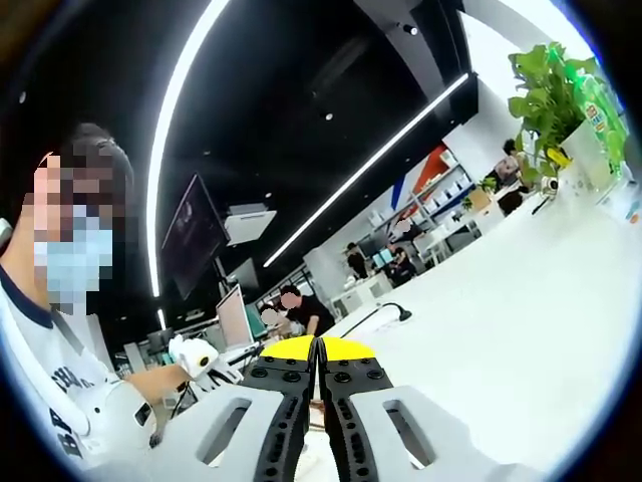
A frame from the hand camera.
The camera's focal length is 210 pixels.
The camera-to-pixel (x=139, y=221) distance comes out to 2.31 metres.
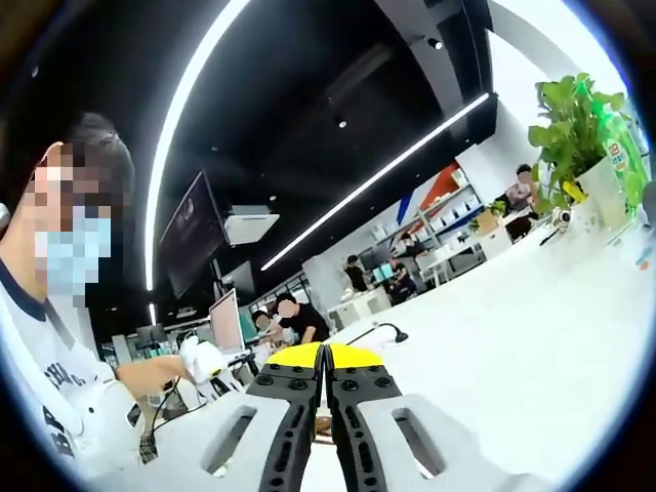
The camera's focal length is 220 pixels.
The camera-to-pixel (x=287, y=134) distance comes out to 2.52 metres.
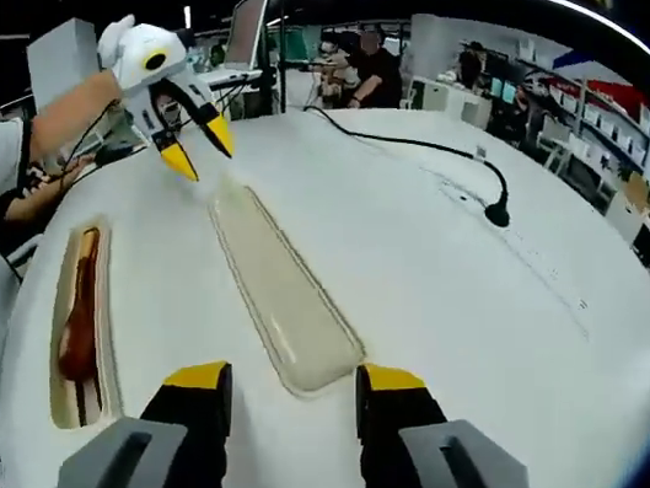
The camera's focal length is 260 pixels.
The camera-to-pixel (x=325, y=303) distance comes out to 0.18 metres.
